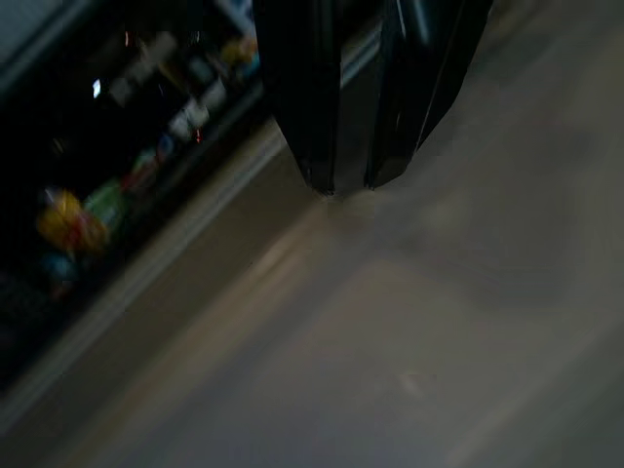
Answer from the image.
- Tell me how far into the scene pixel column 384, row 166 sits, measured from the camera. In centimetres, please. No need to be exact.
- 9 centimetres
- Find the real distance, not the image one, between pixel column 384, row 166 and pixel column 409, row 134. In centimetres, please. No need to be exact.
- 1 centimetre
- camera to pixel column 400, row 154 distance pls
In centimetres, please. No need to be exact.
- 8 centimetres
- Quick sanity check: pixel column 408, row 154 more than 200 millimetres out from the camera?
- no
